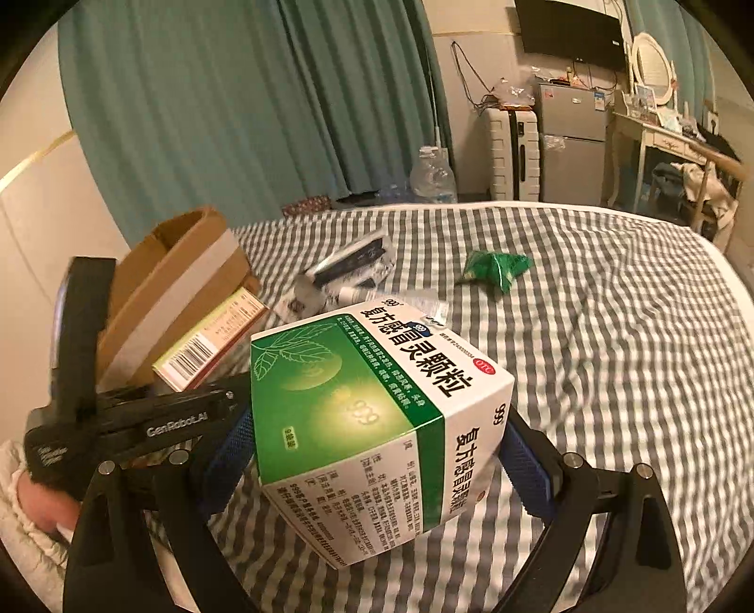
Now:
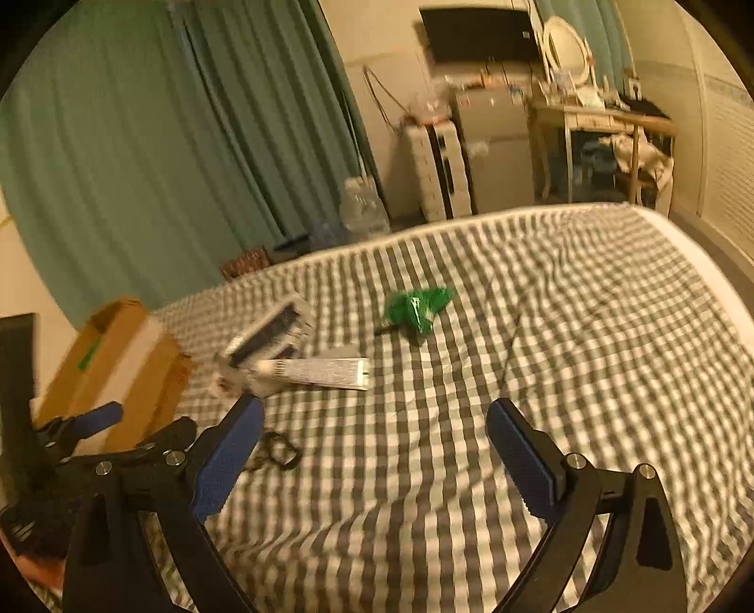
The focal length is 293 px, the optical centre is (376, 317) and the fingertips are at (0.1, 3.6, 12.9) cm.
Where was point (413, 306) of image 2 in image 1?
[497, 265]
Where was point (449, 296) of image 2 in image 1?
[528, 265]
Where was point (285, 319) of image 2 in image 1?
[372, 253]
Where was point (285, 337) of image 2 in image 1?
[367, 270]
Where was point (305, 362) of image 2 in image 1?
[387, 295]
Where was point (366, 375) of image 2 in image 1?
[445, 318]
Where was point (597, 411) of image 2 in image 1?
[639, 396]
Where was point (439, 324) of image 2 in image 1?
[516, 288]
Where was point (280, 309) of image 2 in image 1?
[369, 242]
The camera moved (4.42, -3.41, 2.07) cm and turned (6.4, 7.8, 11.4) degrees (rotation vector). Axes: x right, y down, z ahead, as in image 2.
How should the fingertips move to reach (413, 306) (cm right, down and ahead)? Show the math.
Match in image 1: (497, 265)
Lens distortion: too large to triangulate
Depth ≈ 29.8 cm
Right of the camera = (x - centre x) · depth / focal length = (413 - 376) · 29.8 / 293 = 3.8 cm
Down from the camera = (y - centre y) · depth / focal length = (306 - 317) · 29.8 / 293 = -1.1 cm
Offset = (right, down, depth) - fingertips = (3.8, -1.1, 29.8) - (0.1, 3.6, 12.9) = (3.7, -4.7, 16.9) cm
Is that point where the fingertips would close? no
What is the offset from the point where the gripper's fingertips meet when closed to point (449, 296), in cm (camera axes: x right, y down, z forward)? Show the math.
Match in image 1: (528, 265)
Lens distortion: too large to triangulate
Depth ≈ 33.2 cm
Right of the camera ≈ 8.5 cm
Down from the camera ≈ -2.4 cm
Offset = (right, down, depth) - fingertips = (8.5, -2.4, 33.2) - (0.1, 3.6, 12.9) = (8.4, -6.0, 20.3) cm
Is that point where the fingertips would close? no
